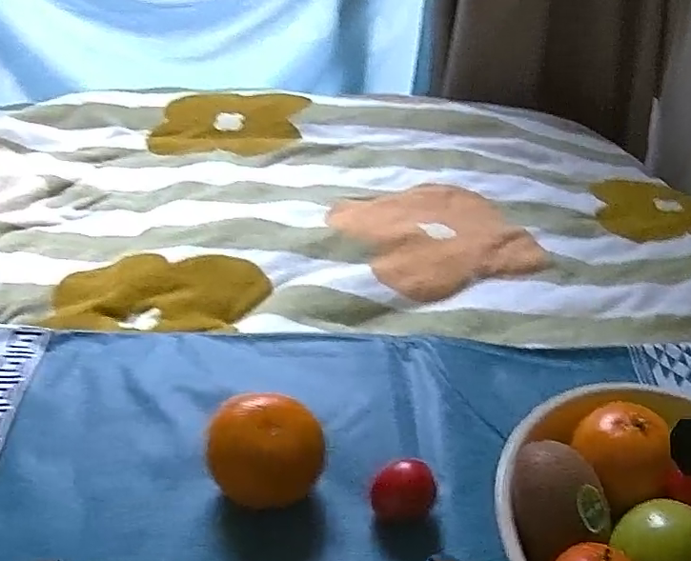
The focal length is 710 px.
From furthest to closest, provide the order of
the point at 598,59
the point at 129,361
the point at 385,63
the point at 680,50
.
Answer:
the point at 385,63 → the point at 598,59 → the point at 680,50 → the point at 129,361

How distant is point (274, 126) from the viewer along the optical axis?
119.8cm

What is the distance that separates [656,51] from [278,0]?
83.2 cm

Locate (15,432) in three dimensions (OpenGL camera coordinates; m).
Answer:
(-0.182, -0.081, -0.357)

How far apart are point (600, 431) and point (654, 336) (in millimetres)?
528

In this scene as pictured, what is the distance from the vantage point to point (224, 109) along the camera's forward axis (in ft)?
4.093

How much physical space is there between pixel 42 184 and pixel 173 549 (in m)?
0.857

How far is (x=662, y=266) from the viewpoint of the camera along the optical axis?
0.915m

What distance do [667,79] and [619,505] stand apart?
1.356 m

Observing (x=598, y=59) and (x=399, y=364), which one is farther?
(x=598, y=59)

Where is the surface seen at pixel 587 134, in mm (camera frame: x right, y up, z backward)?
(497, 310, -1382)

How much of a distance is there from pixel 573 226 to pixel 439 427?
709mm

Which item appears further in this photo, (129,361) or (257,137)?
(257,137)

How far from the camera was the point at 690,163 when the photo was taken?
134.0 cm

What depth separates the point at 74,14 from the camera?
147.6cm

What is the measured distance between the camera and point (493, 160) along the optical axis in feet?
3.780

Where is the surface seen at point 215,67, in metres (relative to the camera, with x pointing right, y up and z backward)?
(-0.285, 0.503, -1.588)

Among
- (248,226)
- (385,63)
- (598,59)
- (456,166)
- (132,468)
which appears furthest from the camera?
(385,63)

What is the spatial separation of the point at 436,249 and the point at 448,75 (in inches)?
28.93

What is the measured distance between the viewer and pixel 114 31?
4.950ft

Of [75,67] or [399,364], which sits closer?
[399,364]

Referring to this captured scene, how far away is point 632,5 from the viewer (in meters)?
1.387

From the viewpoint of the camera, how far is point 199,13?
1521 mm
